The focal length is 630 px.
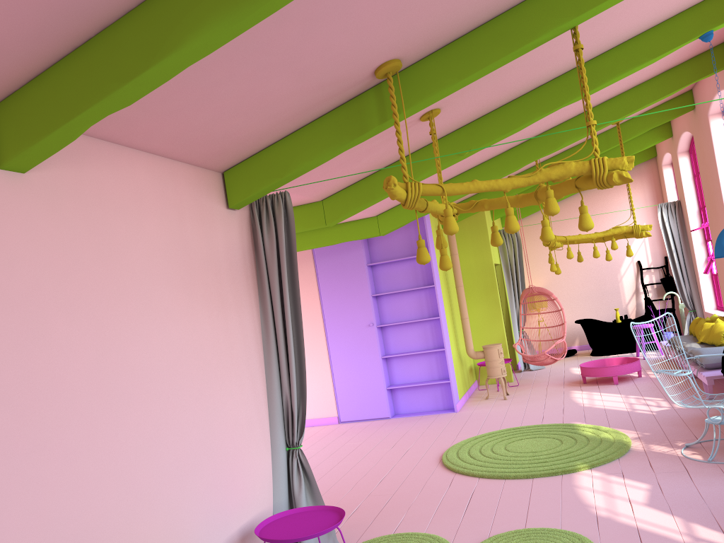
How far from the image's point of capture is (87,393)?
10.3 ft

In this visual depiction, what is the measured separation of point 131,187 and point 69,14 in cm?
135

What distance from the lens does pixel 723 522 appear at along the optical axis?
4.12 m

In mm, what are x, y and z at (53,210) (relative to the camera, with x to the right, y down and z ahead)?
(-1530, -339, 3107)

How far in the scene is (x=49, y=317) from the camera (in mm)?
2975

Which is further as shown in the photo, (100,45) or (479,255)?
(479,255)

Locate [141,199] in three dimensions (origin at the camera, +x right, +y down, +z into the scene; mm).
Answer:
(-1331, -477, 3788)

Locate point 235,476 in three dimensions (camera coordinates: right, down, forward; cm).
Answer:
(-86, 135, 428)

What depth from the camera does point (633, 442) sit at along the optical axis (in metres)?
6.23

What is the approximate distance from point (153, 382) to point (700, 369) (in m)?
6.92

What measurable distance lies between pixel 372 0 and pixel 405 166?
113 cm

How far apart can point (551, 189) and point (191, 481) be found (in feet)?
9.65

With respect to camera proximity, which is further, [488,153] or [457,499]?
[488,153]

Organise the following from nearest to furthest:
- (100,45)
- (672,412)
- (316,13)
1. (100,45)
2. (316,13)
3. (672,412)

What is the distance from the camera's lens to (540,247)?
13945mm

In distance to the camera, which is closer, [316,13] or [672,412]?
[316,13]

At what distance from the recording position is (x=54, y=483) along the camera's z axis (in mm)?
2853

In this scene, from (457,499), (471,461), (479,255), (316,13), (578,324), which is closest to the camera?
(316,13)

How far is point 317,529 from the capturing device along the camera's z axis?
3967 millimetres

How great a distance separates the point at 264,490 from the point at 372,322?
5.00m

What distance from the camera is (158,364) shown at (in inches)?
145

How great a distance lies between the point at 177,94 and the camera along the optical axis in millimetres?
3398

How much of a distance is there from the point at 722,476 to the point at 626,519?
44.3 inches
